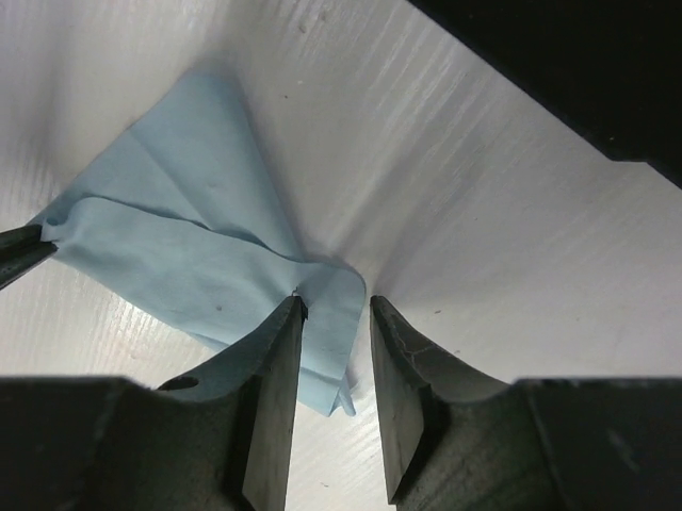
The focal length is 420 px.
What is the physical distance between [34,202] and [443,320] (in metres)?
0.16

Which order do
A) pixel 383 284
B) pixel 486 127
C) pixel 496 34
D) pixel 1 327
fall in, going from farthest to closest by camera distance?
1. pixel 1 327
2. pixel 383 284
3. pixel 486 127
4. pixel 496 34

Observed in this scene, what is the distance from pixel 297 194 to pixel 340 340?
62mm

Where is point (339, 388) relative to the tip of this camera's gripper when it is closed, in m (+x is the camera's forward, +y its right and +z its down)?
(0.027, 0.001, 0.039)

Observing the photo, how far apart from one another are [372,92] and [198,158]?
0.06 metres

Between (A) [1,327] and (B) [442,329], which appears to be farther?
(A) [1,327]

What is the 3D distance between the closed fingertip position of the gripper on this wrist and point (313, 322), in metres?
0.02

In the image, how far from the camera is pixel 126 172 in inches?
5.45

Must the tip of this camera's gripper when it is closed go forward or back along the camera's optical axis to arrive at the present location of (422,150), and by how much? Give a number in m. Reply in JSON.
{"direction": "back", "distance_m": 0.029}

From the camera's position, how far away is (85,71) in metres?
0.12

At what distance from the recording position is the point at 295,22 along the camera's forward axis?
10.8cm

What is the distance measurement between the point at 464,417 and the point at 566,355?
0.419ft

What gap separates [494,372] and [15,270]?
0.17m

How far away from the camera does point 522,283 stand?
139 millimetres

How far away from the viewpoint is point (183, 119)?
126 millimetres

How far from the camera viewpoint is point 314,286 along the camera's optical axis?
151 mm

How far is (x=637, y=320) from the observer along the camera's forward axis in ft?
0.46

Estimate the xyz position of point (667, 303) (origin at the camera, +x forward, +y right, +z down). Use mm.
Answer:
(135, 107, 15)

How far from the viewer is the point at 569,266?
133 millimetres

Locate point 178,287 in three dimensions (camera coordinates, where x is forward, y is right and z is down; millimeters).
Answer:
(162, -63, 12)

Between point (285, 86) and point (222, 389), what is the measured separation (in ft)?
0.28

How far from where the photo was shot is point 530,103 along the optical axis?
0.11 metres

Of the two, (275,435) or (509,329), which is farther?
(509,329)

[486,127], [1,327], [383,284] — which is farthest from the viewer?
[1,327]

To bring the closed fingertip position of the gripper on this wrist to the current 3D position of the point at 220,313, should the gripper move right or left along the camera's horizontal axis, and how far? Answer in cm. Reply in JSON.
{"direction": "left", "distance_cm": 4.6}

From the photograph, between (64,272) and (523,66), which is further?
(64,272)

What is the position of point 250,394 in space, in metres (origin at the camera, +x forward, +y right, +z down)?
(0.068, -0.015, 0.023)
